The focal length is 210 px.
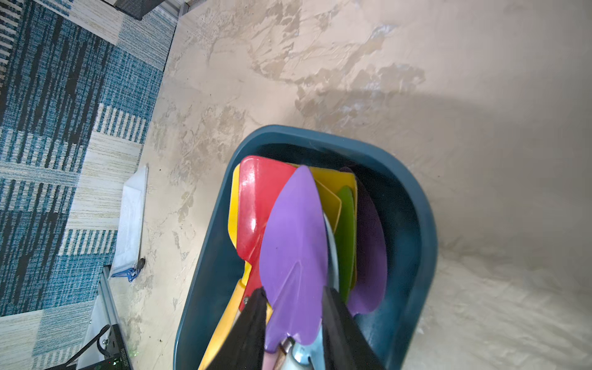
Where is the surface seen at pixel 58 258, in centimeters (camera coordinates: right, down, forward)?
(-63.0, 19.1, 55.9)

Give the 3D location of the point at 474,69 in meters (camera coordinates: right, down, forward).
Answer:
(0.127, -0.074, 0.145)

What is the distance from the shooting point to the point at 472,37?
0.148 metres

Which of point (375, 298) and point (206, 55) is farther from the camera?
point (206, 55)

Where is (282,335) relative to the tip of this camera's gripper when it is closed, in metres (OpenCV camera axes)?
(-0.007, 0.039, 0.037)

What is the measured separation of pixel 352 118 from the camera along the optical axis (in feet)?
0.645

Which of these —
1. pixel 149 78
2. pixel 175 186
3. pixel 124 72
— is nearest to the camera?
pixel 175 186

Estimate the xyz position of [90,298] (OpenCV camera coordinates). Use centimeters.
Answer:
(-61.3, 32.6, 63.1)

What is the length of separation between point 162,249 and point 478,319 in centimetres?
45.9

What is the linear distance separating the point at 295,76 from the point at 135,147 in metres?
0.598

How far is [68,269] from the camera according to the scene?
0.580 meters

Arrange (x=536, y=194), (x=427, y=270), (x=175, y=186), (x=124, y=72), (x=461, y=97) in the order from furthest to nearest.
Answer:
(x=124, y=72) → (x=175, y=186) → (x=461, y=97) → (x=536, y=194) → (x=427, y=270)

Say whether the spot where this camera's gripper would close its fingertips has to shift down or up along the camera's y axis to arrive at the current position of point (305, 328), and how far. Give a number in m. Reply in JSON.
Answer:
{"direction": "down", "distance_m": 0.028}

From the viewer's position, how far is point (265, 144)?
0.595 ft

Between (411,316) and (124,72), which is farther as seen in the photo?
(124,72)

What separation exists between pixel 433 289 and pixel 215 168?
0.300 m

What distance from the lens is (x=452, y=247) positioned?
0.450 feet

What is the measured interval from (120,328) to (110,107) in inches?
20.36

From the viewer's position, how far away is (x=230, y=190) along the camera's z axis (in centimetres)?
19.4

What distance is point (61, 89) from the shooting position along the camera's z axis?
49.1cm

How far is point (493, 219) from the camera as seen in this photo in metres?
0.127

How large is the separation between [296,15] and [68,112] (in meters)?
0.603

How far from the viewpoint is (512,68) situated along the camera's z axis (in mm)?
133

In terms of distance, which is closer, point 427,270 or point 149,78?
point 427,270

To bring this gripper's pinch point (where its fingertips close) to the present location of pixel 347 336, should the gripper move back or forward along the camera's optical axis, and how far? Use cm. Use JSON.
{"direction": "back", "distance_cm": 2.9}

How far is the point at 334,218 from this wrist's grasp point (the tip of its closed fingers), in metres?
0.056

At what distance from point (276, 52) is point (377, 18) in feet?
0.437
